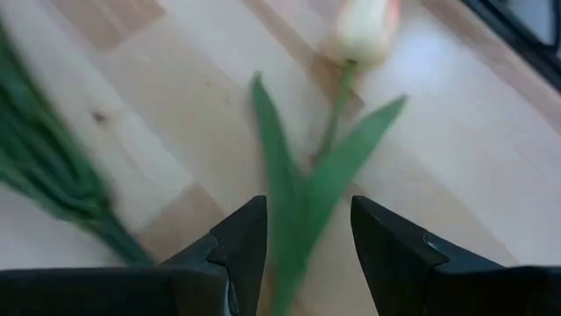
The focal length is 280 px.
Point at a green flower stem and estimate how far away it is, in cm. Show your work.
Pixel: (349, 70)
Opposite edges: (323, 157), (352, 61)
Span in the image = √((352 − 323)² + (157 − 61)²) = 100 px
Actual span ≈ 4.9 cm
Depth = focal length × actual span / span in the image = 280 × 4.9 / 100 = 13.7 cm
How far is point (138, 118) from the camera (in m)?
0.13
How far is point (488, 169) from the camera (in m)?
0.14
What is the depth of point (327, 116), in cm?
13.9
